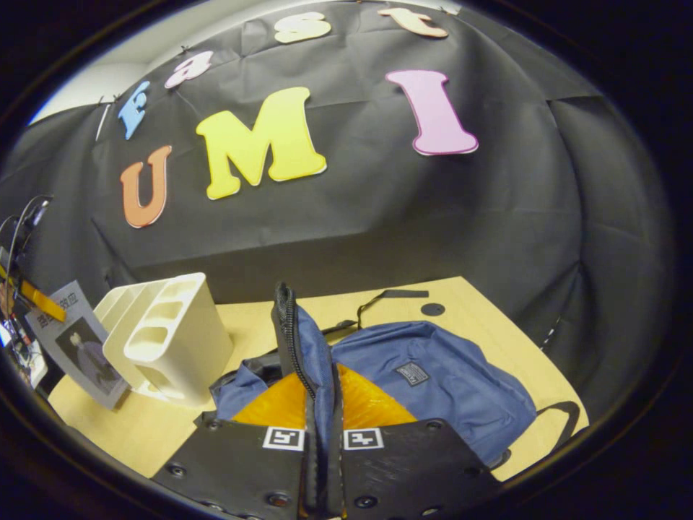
Tell me if the spot at (x=382, y=333) is farther away than the bookshelf at (x=174, y=339).

yes

What's the additional depth of the spot at (x=286, y=162) compared with the spot at (x=157, y=317)? [inches] A rough figure will do.

9

whether the spot at (x=323, y=447) is farther from the viewer than the spot at (x=503, y=248)

no

Please tell me the depth of the spot at (x=327, y=210) as seen from the camera. [inches] A rough figure will do.

22

